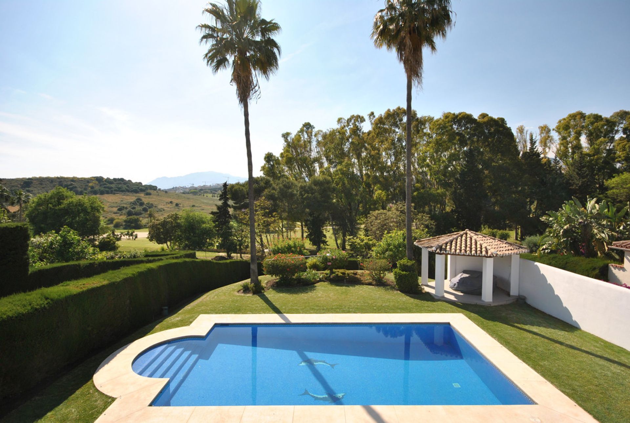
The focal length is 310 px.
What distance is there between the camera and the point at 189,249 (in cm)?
3991

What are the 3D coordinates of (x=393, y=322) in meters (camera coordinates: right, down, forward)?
(2.76, 3.89, 10.82)

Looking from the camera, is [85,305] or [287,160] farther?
[287,160]

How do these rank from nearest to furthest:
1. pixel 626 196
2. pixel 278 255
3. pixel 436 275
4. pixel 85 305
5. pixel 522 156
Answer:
pixel 85 305 → pixel 436 275 → pixel 278 255 → pixel 626 196 → pixel 522 156

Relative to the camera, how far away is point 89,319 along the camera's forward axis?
8.57 m

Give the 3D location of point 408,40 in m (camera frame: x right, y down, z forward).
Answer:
(4.07, -7.49, 13.51)

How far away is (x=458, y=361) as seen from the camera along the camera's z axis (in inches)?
336

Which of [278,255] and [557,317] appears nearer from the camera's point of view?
[557,317]

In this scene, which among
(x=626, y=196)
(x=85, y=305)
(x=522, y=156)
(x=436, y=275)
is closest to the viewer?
(x=85, y=305)

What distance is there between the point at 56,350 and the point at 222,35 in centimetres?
1325

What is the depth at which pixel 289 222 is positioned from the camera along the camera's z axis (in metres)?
36.3

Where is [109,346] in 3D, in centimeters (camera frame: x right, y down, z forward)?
(-620, 409, 932)

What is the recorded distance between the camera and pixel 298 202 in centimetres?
3331

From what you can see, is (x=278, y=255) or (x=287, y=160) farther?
(x=287, y=160)

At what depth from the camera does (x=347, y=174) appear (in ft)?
108

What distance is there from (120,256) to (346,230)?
2250 centimetres

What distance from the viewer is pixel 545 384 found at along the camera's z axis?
6.91 meters

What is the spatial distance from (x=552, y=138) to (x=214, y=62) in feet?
143

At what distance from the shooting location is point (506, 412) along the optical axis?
5.95 metres

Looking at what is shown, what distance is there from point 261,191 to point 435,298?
30.6m

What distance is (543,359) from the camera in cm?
811

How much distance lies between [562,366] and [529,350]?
0.99m

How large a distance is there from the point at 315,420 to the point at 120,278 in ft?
25.9
